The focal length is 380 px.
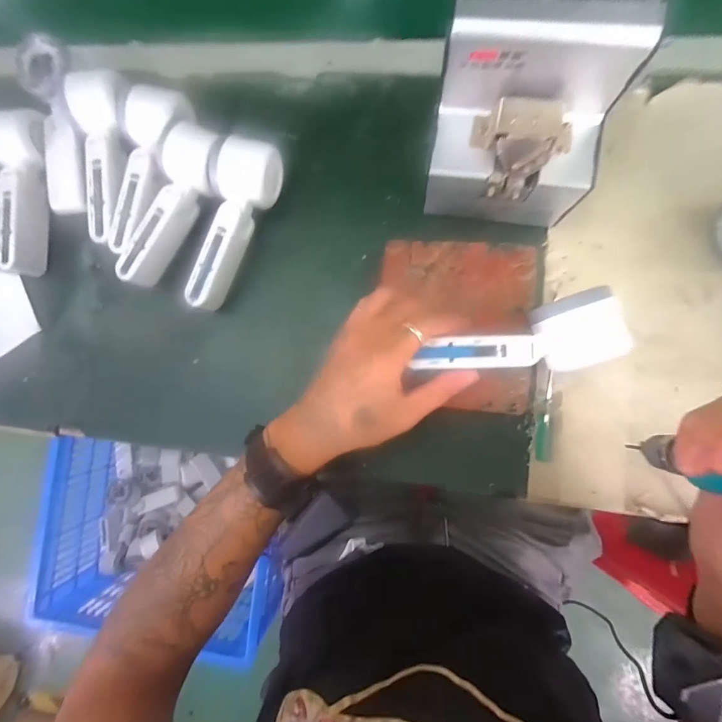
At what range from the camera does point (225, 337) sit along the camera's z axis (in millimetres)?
408

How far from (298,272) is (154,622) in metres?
0.336

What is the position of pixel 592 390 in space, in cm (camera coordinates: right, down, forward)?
(20.7, 2.7, 35.1)

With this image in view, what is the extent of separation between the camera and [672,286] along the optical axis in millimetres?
355

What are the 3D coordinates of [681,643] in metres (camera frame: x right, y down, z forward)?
(0.177, 0.157, 0.219)

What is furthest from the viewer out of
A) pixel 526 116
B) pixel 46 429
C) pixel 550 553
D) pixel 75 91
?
pixel 550 553

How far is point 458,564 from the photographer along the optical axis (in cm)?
45.7

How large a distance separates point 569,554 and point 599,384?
0.794 ft

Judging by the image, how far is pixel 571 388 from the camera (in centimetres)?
35.2

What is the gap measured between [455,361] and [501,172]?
0.150 metres

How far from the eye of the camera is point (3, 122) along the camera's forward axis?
359 mm

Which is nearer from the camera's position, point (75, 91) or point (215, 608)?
point (215, 608)

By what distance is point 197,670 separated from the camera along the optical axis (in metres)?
1.043

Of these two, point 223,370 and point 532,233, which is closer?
point 532,233

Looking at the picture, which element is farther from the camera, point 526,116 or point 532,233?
point 532,233

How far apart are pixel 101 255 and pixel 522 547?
0.591 m

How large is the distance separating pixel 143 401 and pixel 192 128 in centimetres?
26.8

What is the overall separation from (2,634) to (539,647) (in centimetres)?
134.9

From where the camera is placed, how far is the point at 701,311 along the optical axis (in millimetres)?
348

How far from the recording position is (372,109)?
387 mm

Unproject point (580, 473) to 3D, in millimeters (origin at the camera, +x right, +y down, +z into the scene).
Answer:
(194, 100, 347)

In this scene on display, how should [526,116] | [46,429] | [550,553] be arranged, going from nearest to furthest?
1. [526,116]
2. [46,429]
3. [550,553]

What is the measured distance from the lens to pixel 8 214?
0.373 metres
